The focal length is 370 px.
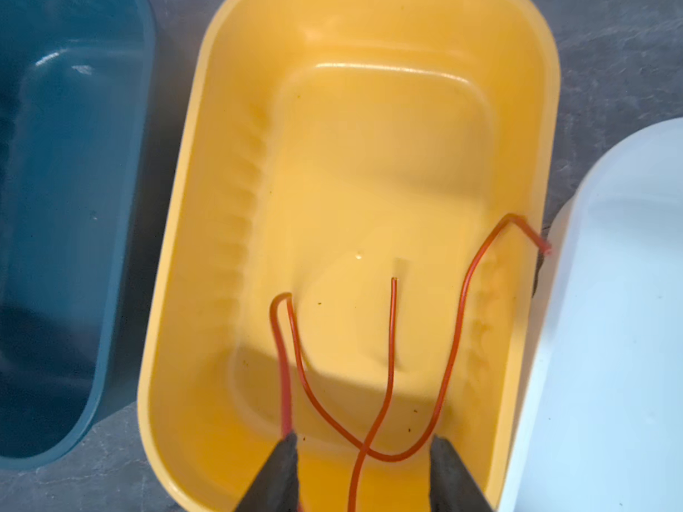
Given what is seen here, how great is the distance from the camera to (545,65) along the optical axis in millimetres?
147

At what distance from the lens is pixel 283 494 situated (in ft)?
0.26

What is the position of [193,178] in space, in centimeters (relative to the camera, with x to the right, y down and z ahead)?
(-7.0, -3.5, 18.4)

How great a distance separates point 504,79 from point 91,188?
27.0cm

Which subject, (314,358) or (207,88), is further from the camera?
(314,358)

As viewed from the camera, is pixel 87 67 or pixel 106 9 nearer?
pixel 106 9

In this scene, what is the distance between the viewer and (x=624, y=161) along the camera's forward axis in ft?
0.46

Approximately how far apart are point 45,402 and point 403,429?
22.4cm

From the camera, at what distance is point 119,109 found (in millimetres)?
264

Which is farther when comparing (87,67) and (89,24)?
(87,67)

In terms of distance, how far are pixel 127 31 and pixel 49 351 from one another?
0.672ft

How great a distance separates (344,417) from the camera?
0.726 ft

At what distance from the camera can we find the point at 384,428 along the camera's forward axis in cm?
21.6

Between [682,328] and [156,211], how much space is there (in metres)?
0.28

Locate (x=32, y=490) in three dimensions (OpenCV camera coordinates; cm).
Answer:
(-20.8, 14.8, 26.9)

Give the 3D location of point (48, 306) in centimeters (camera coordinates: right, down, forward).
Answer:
(-20.0, 3.2, 26.9)

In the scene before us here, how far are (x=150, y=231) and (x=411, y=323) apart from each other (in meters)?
0.15

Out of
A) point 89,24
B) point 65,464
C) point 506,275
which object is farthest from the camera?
point 65,464

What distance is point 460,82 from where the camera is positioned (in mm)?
211

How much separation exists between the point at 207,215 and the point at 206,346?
68mm

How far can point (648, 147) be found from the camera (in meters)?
0.14

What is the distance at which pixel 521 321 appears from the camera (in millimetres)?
145

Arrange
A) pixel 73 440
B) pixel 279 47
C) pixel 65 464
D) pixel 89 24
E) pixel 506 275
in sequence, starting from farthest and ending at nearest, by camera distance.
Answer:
pixel 65 464 > pixel 89 24 > pixel 279 47 > pixel 73 440 > pixel 506 275
